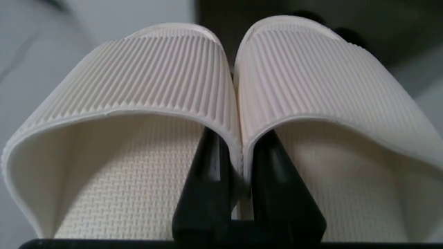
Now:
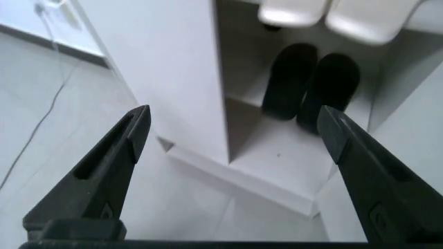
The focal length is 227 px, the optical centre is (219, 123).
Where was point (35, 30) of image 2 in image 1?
out of view
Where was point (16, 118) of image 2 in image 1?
out of view
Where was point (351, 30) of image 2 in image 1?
out of view
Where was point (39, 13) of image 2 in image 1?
out of view
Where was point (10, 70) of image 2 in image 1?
out of view
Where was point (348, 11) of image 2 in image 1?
out of view
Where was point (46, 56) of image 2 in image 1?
out of view
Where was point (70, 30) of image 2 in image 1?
out of view
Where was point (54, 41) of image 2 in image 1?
out of view
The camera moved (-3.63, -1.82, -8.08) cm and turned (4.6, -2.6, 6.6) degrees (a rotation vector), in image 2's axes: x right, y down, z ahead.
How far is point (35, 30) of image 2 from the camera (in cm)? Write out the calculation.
Match in image 1: out of view, so can't triangulate
Depth by eye ≈ 130.3 cm
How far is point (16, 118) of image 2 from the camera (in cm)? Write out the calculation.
Match in image 1: out of view, so can't triangulate
Depth by eye ≈ 112.0 cm
